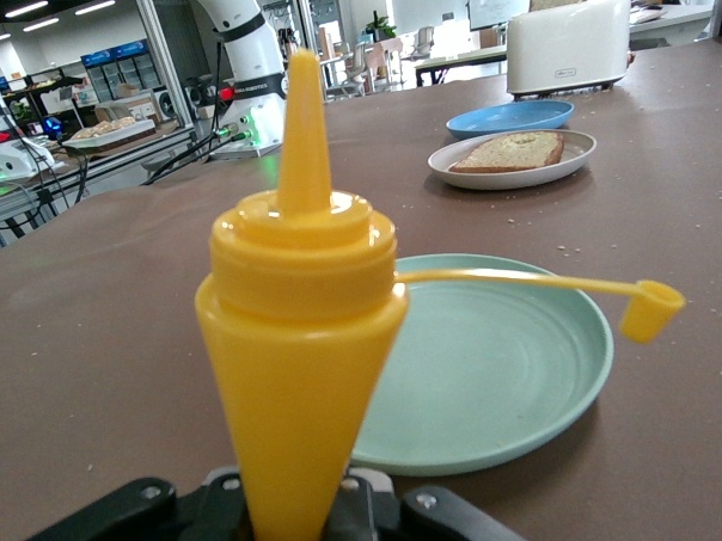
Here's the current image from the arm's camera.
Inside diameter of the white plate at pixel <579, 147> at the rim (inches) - 7.1 inches
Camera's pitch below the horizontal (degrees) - 26°
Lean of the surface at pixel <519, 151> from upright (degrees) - 89°
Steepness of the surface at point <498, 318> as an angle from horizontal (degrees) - 6°
